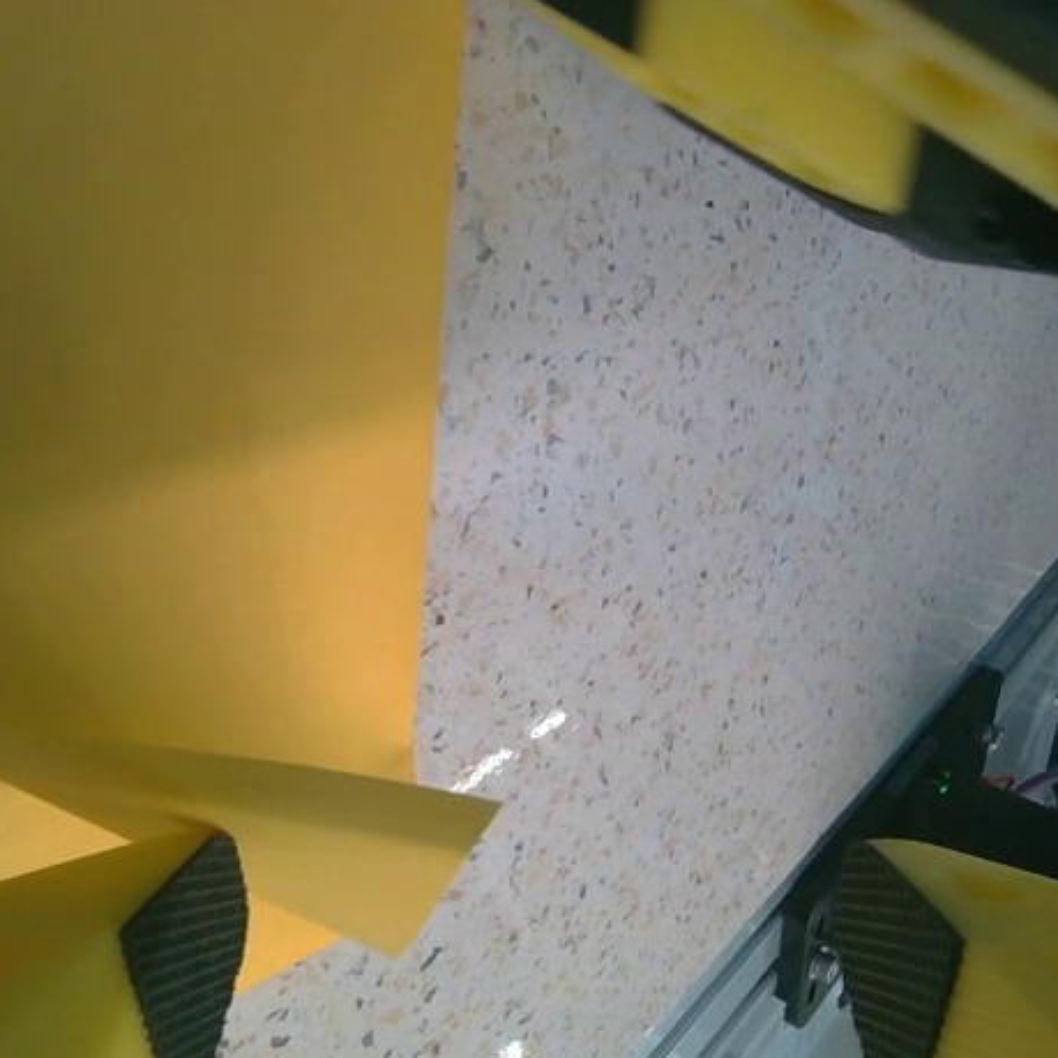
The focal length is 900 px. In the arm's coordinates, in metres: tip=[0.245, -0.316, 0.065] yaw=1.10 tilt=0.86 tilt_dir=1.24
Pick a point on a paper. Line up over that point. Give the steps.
Paper: pixel (116, 390)
Going straight down, the gripper lands at: (396, 790)
Error right in the image ≈ -0.012 m
Error up in the image ≈ 0.046 m
Image right, in the arm's axes = (cos(yaw), sin(yaw)) = (cos(1.10), sin(1.10)) = (0.454, 0.891)
Image up, in the arm's axes = (-sin(yaw), cos(yaw)) = (-0.891, 0.454)
Move = error right · image right + error up · image up = -0.012 · (0.454, 0.891) + 0.046 · (-0.891, 0.454) = (-0.046, 0.010) m
Goal = tip + move = (0.245, -0.316) + (-0.046, 0.010) = (0.199, -0.306) m
Length of the move = √((-0.046)² + 0.010²) = 0.047 m
Already lined up (within 0.02 m)? 0.047 ≥ 0.02, so no
